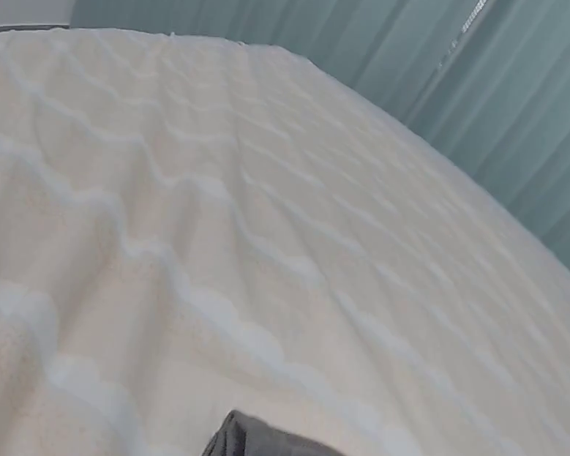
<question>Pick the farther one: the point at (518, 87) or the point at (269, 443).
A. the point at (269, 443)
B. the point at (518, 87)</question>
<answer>B. the point at (518, 87)</answer>
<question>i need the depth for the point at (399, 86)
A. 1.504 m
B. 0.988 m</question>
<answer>A. 1.504 m</answer>
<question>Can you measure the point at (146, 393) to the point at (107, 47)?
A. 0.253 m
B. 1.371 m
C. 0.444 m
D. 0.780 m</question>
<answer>C. 0.444 m</answer>
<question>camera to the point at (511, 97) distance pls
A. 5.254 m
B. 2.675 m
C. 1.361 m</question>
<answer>C. 1.361 m</answer>
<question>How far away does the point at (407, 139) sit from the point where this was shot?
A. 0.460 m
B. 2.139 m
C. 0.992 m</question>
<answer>C. 0.992 m</answer>
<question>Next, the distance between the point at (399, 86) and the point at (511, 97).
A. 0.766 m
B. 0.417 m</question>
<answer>B. 0.417 m</answer>
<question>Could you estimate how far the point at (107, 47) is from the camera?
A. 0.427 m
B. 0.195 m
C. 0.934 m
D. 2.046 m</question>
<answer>A. 0.427 m</answer>
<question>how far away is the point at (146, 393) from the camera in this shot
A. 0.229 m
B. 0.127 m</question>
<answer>B. 0.127 m</answer>
